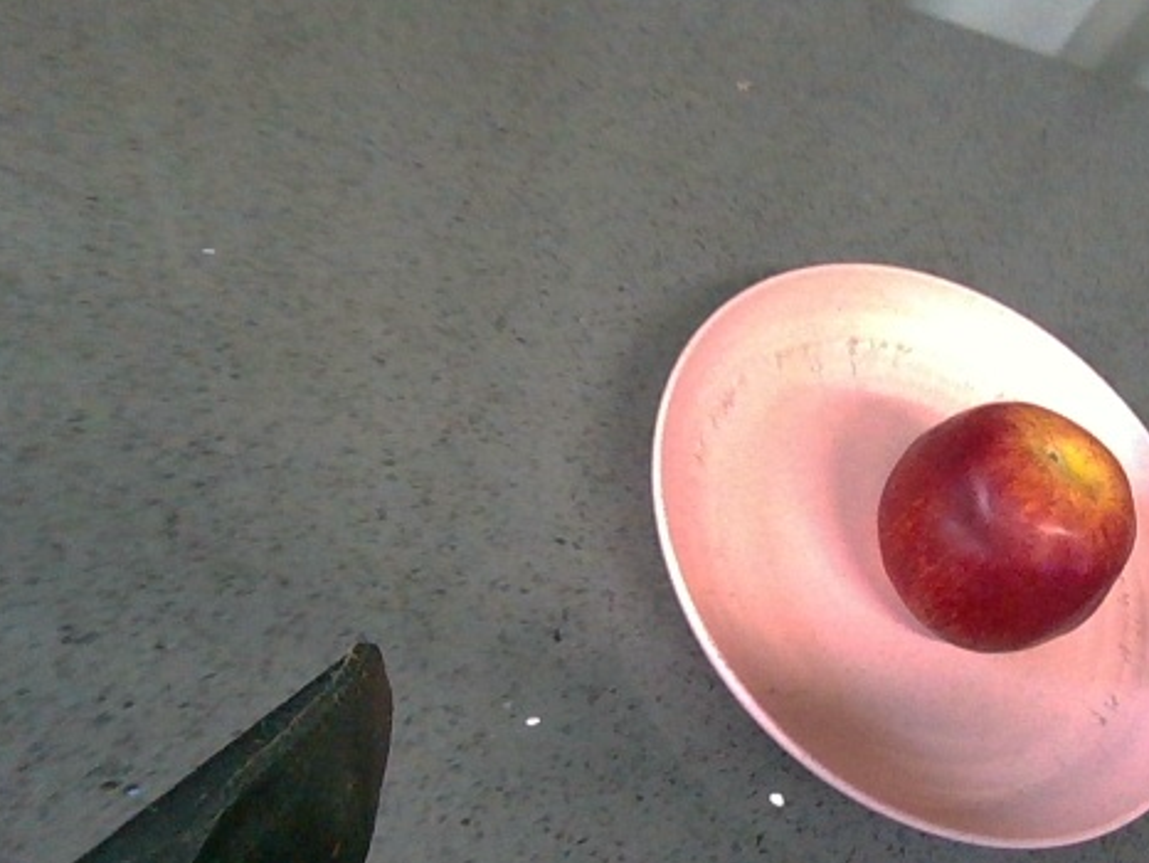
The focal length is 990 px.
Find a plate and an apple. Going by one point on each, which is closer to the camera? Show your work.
Plate: at (805, 385), depth ≈ 38.4 cm
Apple: at (1009, 514), depth ≈ 30.2 cm
Comparison: 30.2 < 38.4
Closer to the camera: apple
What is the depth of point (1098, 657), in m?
0.361
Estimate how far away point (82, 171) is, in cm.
32.9
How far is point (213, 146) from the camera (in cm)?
35.3
